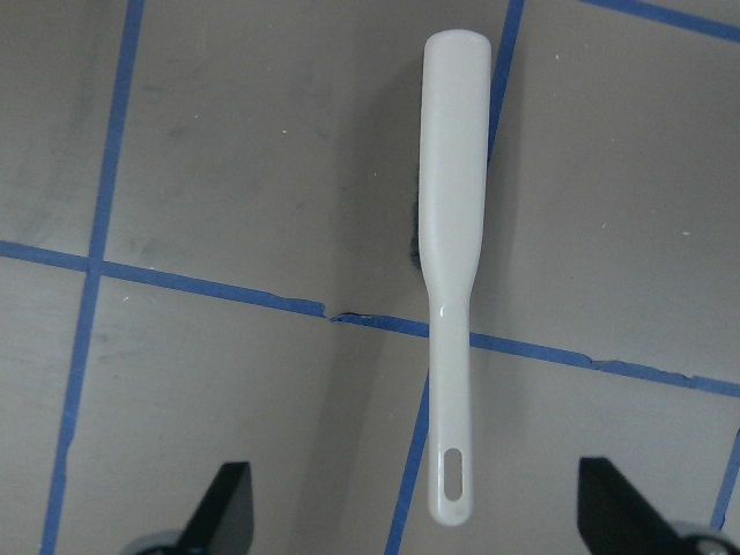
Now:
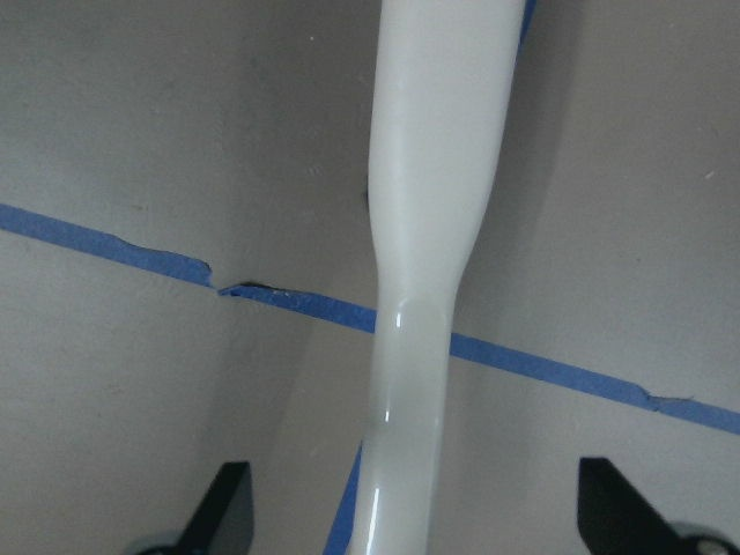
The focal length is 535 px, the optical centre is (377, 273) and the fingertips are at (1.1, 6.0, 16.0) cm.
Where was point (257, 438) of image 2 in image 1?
[355, 411]
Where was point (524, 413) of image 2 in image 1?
[517, 379]
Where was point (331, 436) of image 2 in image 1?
[400, 405]
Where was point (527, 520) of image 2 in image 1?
[527, 451]
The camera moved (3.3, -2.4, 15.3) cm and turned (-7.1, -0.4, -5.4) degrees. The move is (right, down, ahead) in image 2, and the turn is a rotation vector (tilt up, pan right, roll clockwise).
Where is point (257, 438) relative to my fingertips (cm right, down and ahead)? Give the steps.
Match in image 1: (355, 411)
Lens distortion: small
With the camera's turn undone = (355, 411) rotated by (7.1, 0.4, 5.4) degrees = (350, 340)
Shift in y = 340 - 438 = -98 px
Pixels from centre = 340 - 273 = 67 px
Depth = (focal length · move down - pixels from centre · move ahead) / shift = (535 · (-2.4) - 67 · 15.3) / (-98) = (-1284 - 1025.1) / (-98) = -2309.1 / (-98) = 23.6 cm
Right of the camera = (x - centre x) · depth / focal length = (257 - 377) · 23.6 / 535 = -5.3 cm
Down from the camera = (y - centre y) · depth / focal length = (438 - 273) · 23.6 / 535 = 7.3 cm
From the fingertips = (right, down, depth) - fingertips = (-5.3, 7.3, 23.6) - (1.1, 6.0, 16.0) = (-6.4, 1.3, 7.6) cm
Between the fingers? no
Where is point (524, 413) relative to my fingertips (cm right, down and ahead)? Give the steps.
Match in image 1: (517, 379)
Lens distortion: small
With the camera's turn undone = (517, 379) rotated by (7.1, 0.4, 5.4) degrees = (511, 324)
Shift in y = 324 - 413 = -89 px
Pixels from centre = 324 - 273 = 51 px
Depth = (focal length · move down - pixels from centre · move ahead) / shift = (535 · (-2.4) - 51 · 15.3) / (-89) = (-1284 - 780.3) / (-89) = -2064.3 / (-89) = 23.2 cm
Right of the camera = (x - centre x) · depth / focal length = (524 - 377) · 23.2 / 535 = 6.4 cm
Down from the camera = (y - centre y) · depth / focal length = (413 - 273) · 23.2 / 535 = 6.1 cm
From the fingertips = (right, down, depth) - fingertips = (6.4, 6.1, 23.2) - (1.1, 6.0, 16.0) = (5.3, 0.1, 7.2) cm
Between the fingers? no
